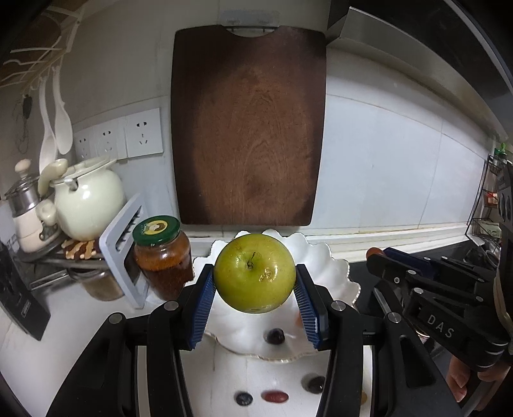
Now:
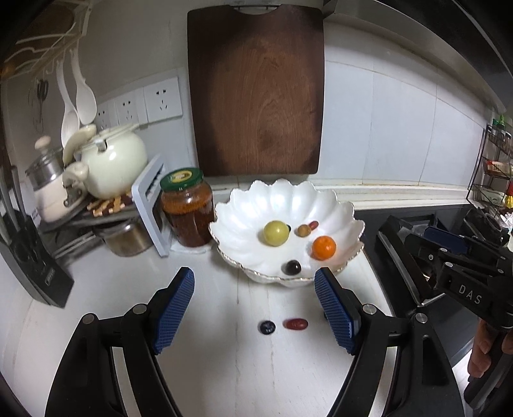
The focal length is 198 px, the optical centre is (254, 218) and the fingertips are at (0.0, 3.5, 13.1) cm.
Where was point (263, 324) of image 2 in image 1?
[240, 396]
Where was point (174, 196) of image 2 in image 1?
[146, 250]
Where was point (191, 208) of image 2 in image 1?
[165, 266]
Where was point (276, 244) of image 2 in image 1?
[259, 307]
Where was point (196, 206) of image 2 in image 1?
[171, 263]
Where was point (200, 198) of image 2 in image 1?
[176, 254]
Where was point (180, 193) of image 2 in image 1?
[152, 248]
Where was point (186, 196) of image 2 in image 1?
[160, 251]
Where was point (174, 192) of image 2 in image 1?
[146, 247]
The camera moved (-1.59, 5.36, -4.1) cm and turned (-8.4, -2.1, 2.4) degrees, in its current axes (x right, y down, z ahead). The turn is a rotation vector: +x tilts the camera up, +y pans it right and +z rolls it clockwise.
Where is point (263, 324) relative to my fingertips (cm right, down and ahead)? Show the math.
In image 1: (240, 396)
Lens distortion: too large to triangulate
Depth by eye ≈ 25.2 cm
Right of the camera ≈ 1.4 cm
Down from the camera ≈ 15.2 cm
Offset = (right, down, depth) - fingertips = (1.4, 15.2, 25.2) - (0.0, 3.5, 13.1) = (1.4, 11.7, 12.1) cm
Is that point where the fingertips would close? no
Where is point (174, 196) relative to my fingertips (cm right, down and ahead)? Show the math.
In image 1: (146, 250)
Lens distortion: too large to triangulate
Depth by eye ≈ 32.3 cm
Right of the camera ≈ -13.9 cm
Down from the camera ≈ -3.8 cm
Offset = (right, down, depth) - fingertips = (-13.9, -3.8, 32.3) - (0.0, 3.5, 13.1) = (-13.9, -7.3, 19.2) cm
Is that point where the fingertips would close? no
